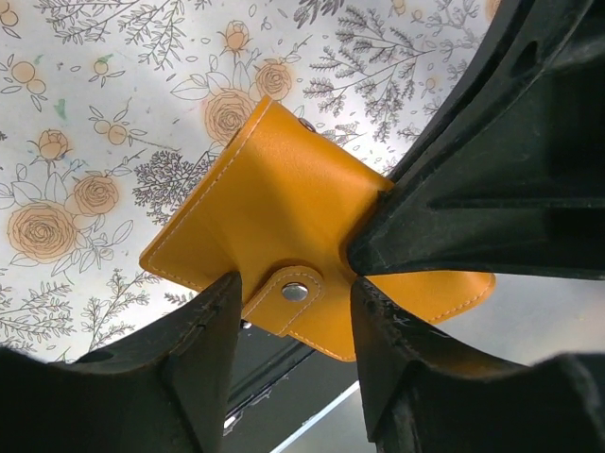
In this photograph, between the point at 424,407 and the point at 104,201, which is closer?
the point at 424,407

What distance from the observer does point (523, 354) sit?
46.8 centimetres

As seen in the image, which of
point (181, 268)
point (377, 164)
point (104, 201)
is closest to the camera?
point (181, 268)

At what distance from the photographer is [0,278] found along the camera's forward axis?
0.261 m

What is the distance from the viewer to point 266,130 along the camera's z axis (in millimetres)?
114

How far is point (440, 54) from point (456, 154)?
273 mm

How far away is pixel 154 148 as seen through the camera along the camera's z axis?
10.94 inches

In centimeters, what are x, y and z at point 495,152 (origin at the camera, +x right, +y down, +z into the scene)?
(5.3, -2.0, 11.2)

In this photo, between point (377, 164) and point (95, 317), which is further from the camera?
point (377, 164)

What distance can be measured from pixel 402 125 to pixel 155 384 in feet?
1.053

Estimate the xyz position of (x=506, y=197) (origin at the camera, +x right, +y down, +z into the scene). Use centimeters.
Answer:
(5.7, -0.8, 11.4)

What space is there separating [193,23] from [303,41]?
7.9 centimetres

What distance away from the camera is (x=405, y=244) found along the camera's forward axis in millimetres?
132

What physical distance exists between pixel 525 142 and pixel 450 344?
62mm

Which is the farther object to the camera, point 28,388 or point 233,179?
point 233,179

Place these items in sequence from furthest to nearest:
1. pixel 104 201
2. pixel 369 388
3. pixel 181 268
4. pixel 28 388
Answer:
pixel 104 201 → pixel 181 268 → pixel 369 388 → pixel 28 388

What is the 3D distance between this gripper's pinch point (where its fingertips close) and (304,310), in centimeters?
1.4

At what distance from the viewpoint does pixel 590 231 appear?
119mm

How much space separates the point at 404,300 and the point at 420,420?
0.091 metres

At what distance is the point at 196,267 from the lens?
5.43 inches

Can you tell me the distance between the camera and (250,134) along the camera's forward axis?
0.114m

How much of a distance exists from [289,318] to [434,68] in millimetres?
279

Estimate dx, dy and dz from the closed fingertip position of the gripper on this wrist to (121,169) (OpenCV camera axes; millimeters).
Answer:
(-119, -59, 124)

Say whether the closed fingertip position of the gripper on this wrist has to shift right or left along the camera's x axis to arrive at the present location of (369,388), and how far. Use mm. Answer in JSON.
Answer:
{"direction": "right", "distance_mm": 21}

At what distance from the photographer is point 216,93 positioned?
0.934 feet

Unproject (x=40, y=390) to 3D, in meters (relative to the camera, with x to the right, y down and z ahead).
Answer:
(-0.027, 0.017, 0.040)

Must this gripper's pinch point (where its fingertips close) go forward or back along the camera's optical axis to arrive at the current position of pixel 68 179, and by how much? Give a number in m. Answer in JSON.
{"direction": "forward", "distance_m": 0.114}
